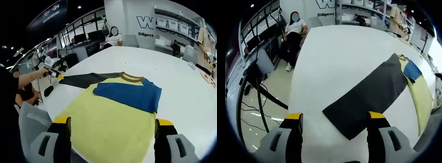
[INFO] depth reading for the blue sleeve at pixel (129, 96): 29.1 centimeters
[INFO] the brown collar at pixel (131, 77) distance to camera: 38.6 centimeters
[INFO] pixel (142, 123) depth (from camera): 19.4 centimeters
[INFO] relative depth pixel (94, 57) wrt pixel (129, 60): 18.5 centimeters
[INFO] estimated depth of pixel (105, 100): 29.7 centimeters
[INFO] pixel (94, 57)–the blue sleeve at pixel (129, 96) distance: 61.6 centimeters
